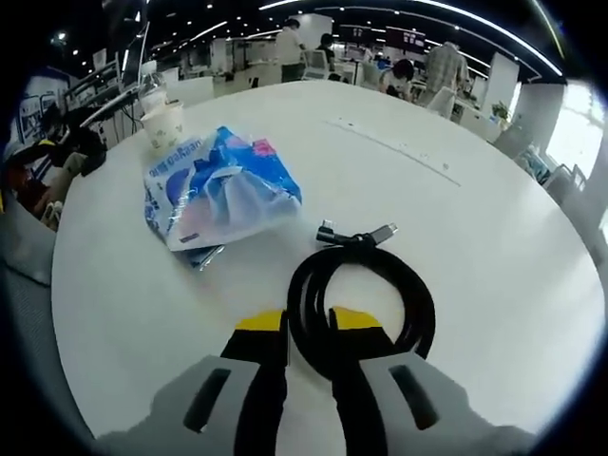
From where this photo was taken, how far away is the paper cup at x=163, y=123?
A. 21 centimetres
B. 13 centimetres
A
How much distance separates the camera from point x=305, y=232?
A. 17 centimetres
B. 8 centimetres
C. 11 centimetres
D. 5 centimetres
A
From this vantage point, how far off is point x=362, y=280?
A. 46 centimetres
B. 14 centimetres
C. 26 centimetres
B
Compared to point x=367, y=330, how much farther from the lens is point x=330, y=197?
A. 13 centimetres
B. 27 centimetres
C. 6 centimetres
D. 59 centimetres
A
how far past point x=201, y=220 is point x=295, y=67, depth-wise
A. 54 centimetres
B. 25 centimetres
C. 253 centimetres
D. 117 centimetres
C
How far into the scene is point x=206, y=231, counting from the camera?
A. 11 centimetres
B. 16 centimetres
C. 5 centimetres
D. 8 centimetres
A
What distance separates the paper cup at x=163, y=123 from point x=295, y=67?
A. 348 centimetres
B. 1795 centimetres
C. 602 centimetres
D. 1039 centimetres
A
